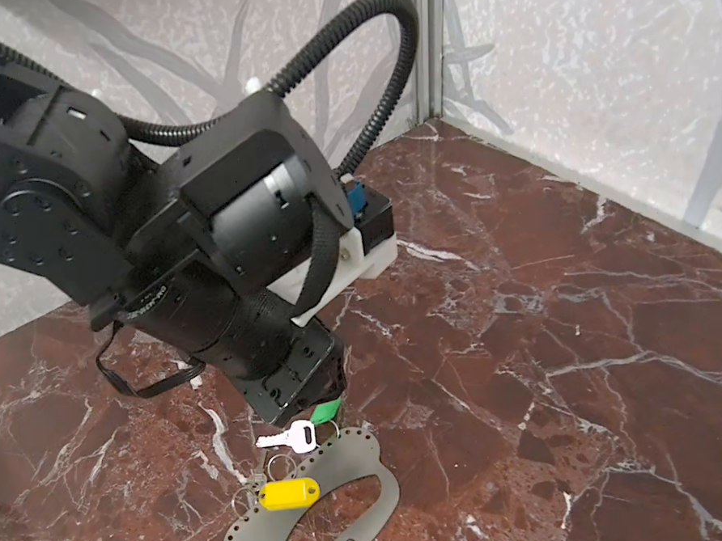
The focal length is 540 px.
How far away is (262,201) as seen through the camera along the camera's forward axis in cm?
24.2

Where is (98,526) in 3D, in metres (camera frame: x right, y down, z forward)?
(-0.222, 0.202, 0.407)

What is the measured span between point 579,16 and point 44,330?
677mm

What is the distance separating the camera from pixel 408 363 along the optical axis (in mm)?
514

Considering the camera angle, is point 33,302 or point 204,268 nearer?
point 204,268

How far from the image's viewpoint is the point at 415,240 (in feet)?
2.127

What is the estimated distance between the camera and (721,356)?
1.613ft

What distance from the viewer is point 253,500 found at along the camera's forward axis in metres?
0.418

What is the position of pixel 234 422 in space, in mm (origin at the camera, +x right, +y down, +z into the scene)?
(-118, 131, 478)

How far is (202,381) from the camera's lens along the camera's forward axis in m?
0.520

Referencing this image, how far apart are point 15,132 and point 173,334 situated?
113mm

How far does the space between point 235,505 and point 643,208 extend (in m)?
0.516

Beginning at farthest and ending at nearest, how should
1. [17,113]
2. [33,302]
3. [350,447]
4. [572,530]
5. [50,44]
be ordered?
[33,302], [50,44], [350,447], [572,530], [17,113]

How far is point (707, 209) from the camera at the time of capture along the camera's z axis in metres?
0.629

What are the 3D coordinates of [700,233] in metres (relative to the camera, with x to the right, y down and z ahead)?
(0.322, -0.026, 0.629)

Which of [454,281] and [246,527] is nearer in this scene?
[246,527]

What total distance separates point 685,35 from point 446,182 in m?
0.246

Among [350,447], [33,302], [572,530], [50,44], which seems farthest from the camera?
[33,302]

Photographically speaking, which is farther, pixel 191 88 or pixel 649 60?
pixel 191 88

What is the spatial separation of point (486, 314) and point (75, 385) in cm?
42.5

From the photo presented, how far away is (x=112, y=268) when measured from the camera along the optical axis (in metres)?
0.229

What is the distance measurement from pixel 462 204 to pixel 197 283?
1.550 feet

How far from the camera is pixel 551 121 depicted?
744 mm
